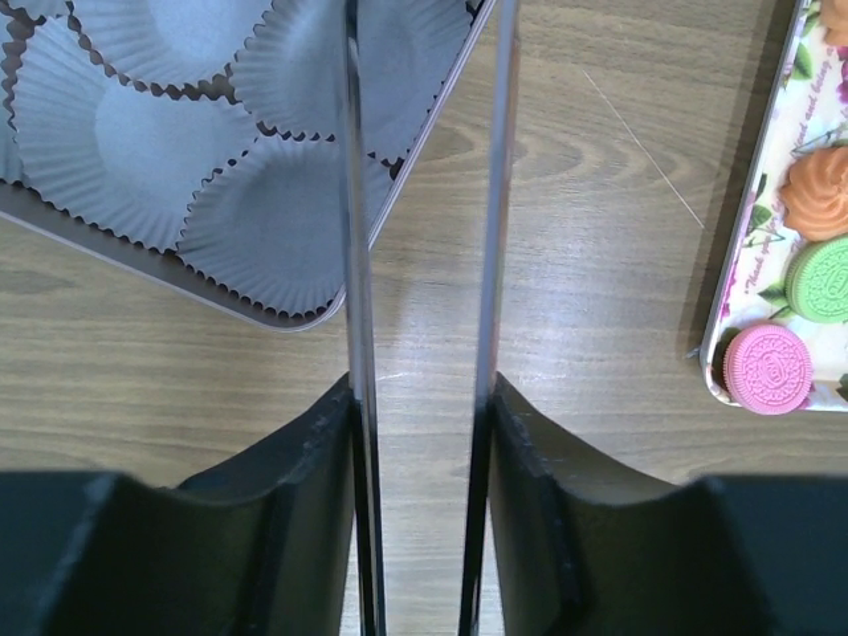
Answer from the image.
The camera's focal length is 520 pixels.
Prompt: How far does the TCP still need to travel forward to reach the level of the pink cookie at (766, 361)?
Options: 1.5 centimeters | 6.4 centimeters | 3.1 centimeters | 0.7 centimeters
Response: 6.4 centimeters

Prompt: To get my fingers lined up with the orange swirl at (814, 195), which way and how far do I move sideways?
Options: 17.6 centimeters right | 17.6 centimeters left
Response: 17.6 centimeters right

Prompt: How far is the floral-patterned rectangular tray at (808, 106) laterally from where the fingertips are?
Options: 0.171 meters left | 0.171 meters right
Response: 0.171 meters right

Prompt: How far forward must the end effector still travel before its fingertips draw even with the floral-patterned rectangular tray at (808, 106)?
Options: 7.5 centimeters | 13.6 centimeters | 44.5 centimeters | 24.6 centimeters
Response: 13.6 centimeters

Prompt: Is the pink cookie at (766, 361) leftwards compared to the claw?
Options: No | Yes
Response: No

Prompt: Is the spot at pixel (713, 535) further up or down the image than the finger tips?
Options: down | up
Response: down

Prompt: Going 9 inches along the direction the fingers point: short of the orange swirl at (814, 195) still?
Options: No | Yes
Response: No

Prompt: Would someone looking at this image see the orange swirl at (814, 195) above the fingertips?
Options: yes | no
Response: yes

